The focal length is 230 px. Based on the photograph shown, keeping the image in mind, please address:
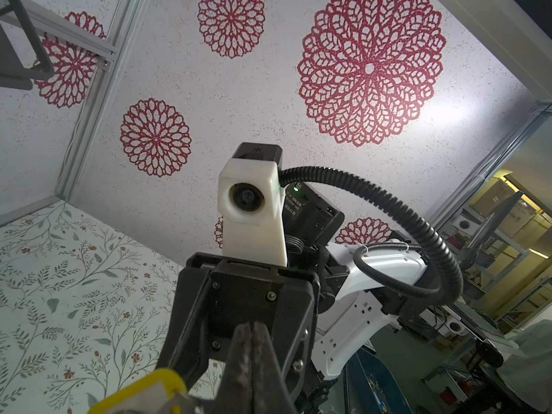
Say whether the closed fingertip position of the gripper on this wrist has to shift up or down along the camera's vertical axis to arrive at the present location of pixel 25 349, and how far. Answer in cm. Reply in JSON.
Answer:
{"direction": "down", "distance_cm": 16.5}

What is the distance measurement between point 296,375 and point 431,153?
784mm

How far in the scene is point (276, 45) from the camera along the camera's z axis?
0.60m

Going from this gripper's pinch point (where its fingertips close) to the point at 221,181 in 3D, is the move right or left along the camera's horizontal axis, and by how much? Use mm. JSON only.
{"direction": "left", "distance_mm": 21}

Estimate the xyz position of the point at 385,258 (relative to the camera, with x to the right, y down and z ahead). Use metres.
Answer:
(0.162, 0.074, 0.373)

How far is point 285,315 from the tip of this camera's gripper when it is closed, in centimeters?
4.7

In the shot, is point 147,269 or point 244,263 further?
point 147,269

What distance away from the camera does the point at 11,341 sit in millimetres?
324

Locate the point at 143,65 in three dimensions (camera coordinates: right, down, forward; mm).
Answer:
(-355, -355, 582)

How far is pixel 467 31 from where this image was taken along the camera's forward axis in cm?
65.0

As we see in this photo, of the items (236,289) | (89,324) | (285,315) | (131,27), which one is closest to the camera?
(285,315)

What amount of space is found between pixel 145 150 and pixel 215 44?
34.0 cm

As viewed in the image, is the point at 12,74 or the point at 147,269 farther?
the point at 147,269

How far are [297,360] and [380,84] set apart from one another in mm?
709

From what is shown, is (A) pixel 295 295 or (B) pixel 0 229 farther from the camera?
(B) pixel 0 229

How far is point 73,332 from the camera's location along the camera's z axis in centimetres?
38.9

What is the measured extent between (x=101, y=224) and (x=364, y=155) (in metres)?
0.80

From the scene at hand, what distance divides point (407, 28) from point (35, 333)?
1.01m

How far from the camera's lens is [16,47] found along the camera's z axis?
0.35 meters

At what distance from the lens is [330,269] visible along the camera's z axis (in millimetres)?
305

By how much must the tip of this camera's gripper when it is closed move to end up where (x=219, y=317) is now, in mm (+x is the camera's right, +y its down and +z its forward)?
(-31, 25, 73)

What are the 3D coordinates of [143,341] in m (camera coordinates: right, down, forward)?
(-0.279, 0.264, 0.459)

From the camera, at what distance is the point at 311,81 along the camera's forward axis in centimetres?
64.2

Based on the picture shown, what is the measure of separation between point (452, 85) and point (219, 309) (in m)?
0.82

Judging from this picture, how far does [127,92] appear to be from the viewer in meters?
0.60

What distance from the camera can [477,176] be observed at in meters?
0.77

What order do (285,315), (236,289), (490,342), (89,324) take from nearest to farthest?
1. (285,315)
2. (236,289)
3. (89,324)
4. (490,342)
